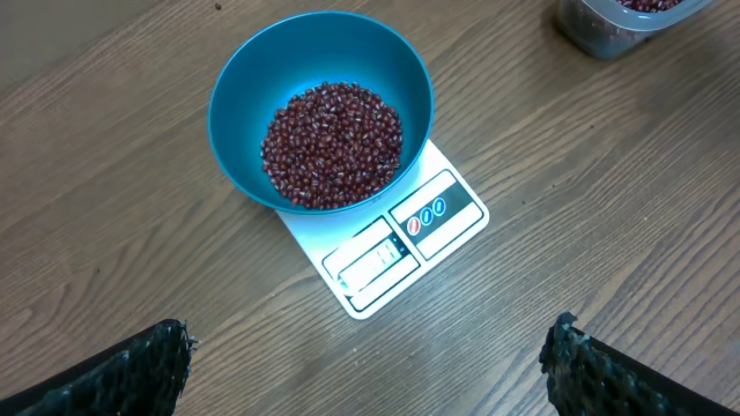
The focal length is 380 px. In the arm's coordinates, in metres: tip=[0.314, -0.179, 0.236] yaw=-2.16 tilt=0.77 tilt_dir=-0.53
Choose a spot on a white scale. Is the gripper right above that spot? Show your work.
White scale: pixel (374, 246)
Spot straight below the gripper: (385, 334)
Gap right in the image ≈ -0.009 m
Gap up in the image ≈ 0.073 m
Image right, in the arm's axes = (cos(yaw), sin(yaw)) = (cos(-2.16), sin(-2.16)) = (-0.556, -0.831)
Image up, in the arm's axes = (-sin(yaw), cos(yaw)) = (0.831, -0.556)
Move = gap right × image right + gap up × image up = -0.009 × (-0.556, -0.831) + 0.073 × (0.831, -0.556) = (0.066, -0.033) m
Target = tip + move = (0.314, -0.179) + (0.066, -0.033) = (0.380, -0.212) m
Length of the move = √(0.066² + (-0.033)²) = 0.074 m
Lined up (within 0.02 m)? 0.074 ≥ 0.02, so no
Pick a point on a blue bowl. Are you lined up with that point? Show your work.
Blue bowl: pixel (335, 46)
Spot straight below the gripper: (385, 334)
Gap right in the image ≈ -0.041 m
Gap up in the image ≈ 0.237 m
Image right, in the arm's axes = (cos(yaw), sin(yaw)) = (cos(-2.16), sin(-2.16)) = (-0.556, -0.831)
Image up, in the arm's axes = (-sin(yaw), cos(yaw)) = (0.831, -0.556)
Move = gap right × image right + gap up × image up = -0.041 × (-0.556, -0.831) + 0.237 × (0.831, -0.556) = (0.220, -0.098) m
Target = tip + move = (0.314, -0.179) + (0.220, -0.098) = (0.534, -0.277) m
Length of the move = √(0.220² + (-0.098)²) = 0.241 m
Lined up (within 0.02 m)? 0.241 ≥ 0.02, so no
